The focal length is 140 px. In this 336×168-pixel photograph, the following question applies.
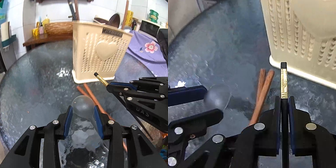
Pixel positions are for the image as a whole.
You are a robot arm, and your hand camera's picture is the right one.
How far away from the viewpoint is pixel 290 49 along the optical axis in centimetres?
15.3

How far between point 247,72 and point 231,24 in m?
0.15

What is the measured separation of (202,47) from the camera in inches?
10.13

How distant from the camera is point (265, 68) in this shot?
19.6 cm

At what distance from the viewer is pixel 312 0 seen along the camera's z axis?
8.3 cm

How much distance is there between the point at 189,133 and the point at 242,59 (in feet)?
0.48

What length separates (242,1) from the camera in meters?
0.35

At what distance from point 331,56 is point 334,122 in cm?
7.7

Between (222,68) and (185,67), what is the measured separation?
0.274 feet

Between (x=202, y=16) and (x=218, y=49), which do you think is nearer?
(x=218, y=49)

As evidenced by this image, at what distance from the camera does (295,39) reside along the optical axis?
0.13 m

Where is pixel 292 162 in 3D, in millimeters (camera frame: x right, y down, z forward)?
(37, 86, 123)

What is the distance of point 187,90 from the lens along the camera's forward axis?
5.31 inches

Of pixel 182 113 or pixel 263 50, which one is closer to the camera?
pixel 182 113

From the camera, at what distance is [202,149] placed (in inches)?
2.58

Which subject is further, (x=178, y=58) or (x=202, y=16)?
(x=202, y=16)

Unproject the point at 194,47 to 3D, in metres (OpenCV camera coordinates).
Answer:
(-0.128, -0.072, 0.265)
